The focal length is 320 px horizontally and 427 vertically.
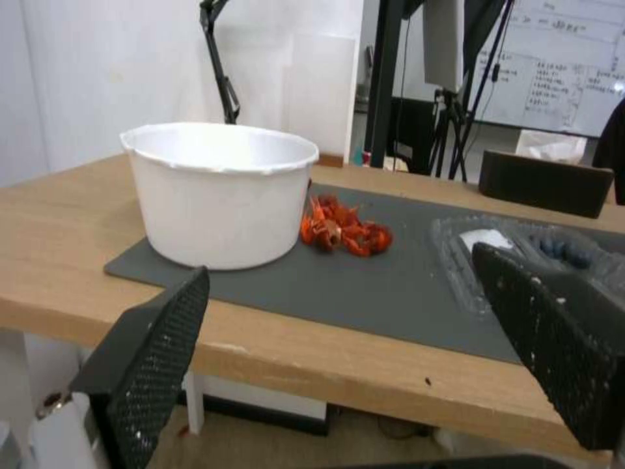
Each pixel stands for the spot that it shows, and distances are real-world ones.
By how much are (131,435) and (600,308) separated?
11.3 centimetres

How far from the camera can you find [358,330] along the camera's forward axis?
28.1 cm

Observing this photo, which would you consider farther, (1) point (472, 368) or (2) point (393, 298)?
(2) point (393, 298)

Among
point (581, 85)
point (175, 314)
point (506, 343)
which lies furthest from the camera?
point (581, 85)

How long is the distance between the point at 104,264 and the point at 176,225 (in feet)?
0.282

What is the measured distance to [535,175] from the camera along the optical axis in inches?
26.36

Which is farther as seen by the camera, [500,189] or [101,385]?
[500,189]

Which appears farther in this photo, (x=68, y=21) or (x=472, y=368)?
(x=68, y=21)

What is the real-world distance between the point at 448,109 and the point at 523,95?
698 mm

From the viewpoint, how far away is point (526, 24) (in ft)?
6.611

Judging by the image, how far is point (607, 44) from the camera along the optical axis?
1996mm

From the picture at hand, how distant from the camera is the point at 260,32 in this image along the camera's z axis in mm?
781

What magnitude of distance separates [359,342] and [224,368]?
112 millimetres

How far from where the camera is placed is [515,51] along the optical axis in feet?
6.753

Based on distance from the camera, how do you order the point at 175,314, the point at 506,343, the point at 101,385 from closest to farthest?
the point at 101,385 → the point at 175,314 → the point at 506,343

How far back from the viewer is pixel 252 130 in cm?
48.3

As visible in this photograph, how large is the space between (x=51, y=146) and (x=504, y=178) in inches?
47.47

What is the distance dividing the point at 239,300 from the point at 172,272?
0.263 ft

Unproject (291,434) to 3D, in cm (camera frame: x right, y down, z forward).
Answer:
(-7.0, 52.2, 112.0)

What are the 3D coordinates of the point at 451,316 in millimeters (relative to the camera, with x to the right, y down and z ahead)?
(136, 58, 309)

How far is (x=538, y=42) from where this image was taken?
6.662ft

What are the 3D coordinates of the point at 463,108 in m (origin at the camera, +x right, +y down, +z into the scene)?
(0.863, -0.552, 1.799)

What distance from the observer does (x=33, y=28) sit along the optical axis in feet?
2.721
